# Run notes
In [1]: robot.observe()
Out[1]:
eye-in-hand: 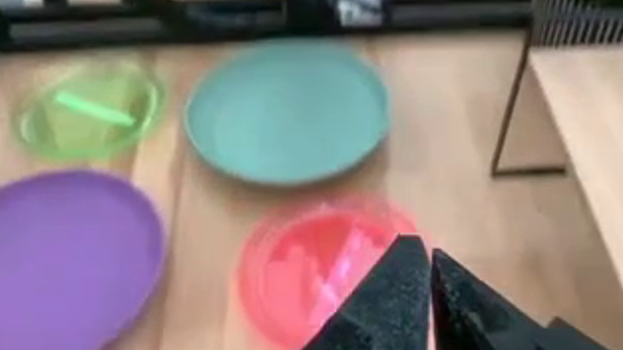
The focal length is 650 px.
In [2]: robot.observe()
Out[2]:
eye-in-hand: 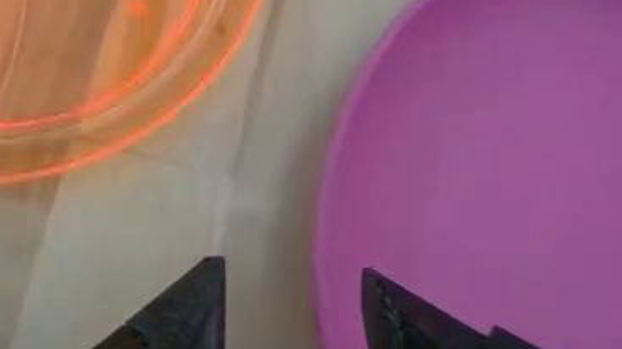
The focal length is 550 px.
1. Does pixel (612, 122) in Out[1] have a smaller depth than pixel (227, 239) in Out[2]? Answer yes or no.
no
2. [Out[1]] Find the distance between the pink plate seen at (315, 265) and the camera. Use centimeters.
about 53.3 cm
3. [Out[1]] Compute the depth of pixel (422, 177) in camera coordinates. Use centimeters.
about 59.0 cm
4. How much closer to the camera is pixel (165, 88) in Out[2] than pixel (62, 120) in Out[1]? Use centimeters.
51.0 cm
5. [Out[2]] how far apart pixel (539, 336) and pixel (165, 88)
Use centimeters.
about 12.6 cm
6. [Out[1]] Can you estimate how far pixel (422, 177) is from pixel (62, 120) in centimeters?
about 36.2 cm
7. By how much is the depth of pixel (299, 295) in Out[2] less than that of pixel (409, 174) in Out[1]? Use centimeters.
44.2 cm
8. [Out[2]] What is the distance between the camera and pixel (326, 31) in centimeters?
about 16.8 cm
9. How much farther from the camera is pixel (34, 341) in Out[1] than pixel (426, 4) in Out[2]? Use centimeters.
34.5 cm
